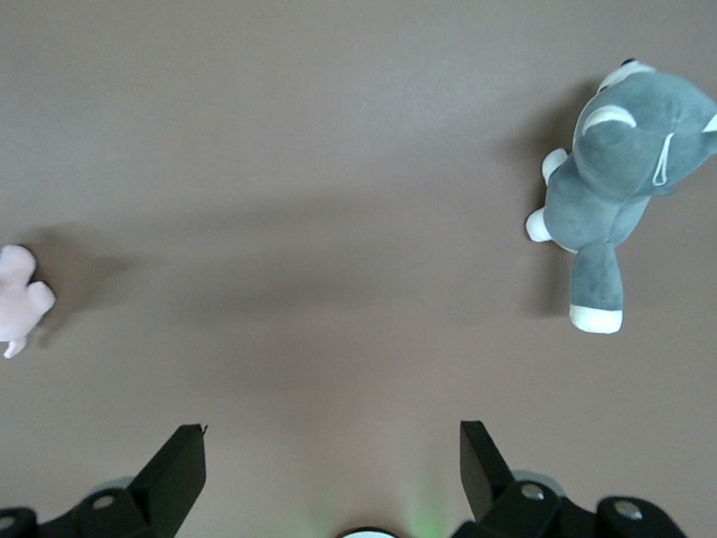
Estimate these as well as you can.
The puppy located at x=17, y=296 is at a depth of 540 mm.
The grey plush located at x=622, y=168 is at a depth of 393 mm.
The spot at x=499, y=158 is at a depth of 526 mm.
The spot at x=504, y=469 is at a depth of 116 mm.
The spot at x=441, y=222 is at a depth of 550 mm.
The spot at x=100, y=225 is at a depth of 562 mm.
